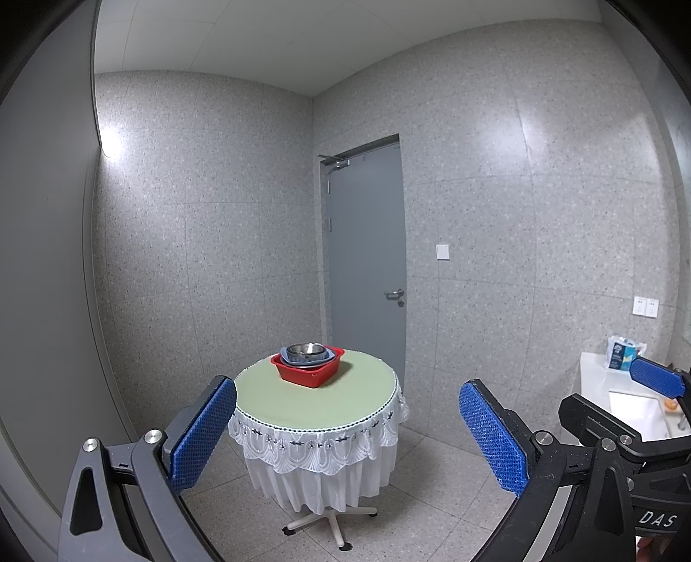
<question>Please verify whether the lens is less than 2 meters from the point at (299, 458).
Options: No | Yes</question>
<answer>Yes</answer>
<question>How far does the point at (121, 316) lie from the point of view of this shot?
Options: 1.31 meters | 2.34 meters</question>
<answer>1.31 meters</answer>
<question>depth from camera for the point at (399, 184)
Options: 1.70 meters | 3.06 meters</question>
<answer>1.70 meters</answer>
<question>Give the depth of the point at (483, 245) relative to the camera.
Options: 0.78 meters | 1.33 meters</question>
<answer>1.33 meters</answer>
<question>how far is it the point at (299, 458) to the point at (483, 245)
Options: 0.62 meters | 1.34 meters | 0.29 meters | 0.13 meters</question>
<answer>1.34 meters</answer>
<question>Depth estimate for the point at (470, 318), please.
Options: 1.46 meters | 0.27 meters | 0.83 meters | 0.47 meters</question>
<answer>1.46 meters</answer>
<question>Distance of the point at (373, 508) from the lens?
Options: 1.10 meters | 2.18 meters | 4.31 meters</question>
<answer>1.10 meters</answer>
<question>How much distance separates the camera from the point at (413, 200)?
Options: 1.60 meters | 3.45 meters</question>
<answer>1.60 meters</answer>
